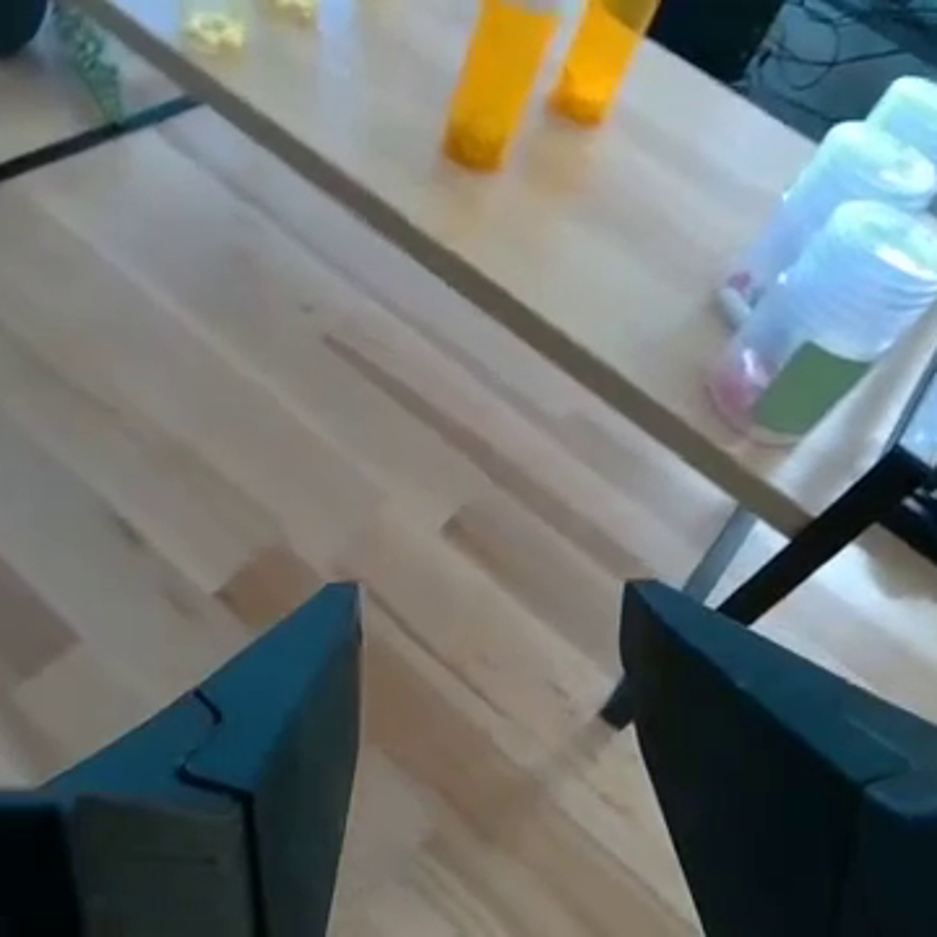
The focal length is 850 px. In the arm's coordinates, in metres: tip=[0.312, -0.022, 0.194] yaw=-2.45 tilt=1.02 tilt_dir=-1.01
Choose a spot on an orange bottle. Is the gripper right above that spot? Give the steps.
Orange bottle: pixel (488, 113)
Going straight down, the gripper lands at: (326, 905)
Error right in the picture ≈ 0.019 m
Error up in the picture ≈ 0.202 m
Picture right, in the arm's axes = (cos(yaw), sin(yaw)) = (cos(-2.45), sin(-2.45)) = (-0.770, -0.638)
Picture up, in the arm's axes = (-sin(yaw), cos(yaw)) = (0.638, -0.770)
Move = error right × picture right + error up × picture up = 0.019 × (-0.770, -0.638) + 0.202 × (0.638, -0.770) = (0.114, -0.168) m
Target = tip + move = (0.312, -0.022) + (0.114, -0.168) = (0.426, -0.190) m
Length of the move = √(0.114² + (-0.168)²) = 0.203 m
Lined up (within 0.02 m)? 0.203 ≥ 0.02, so no
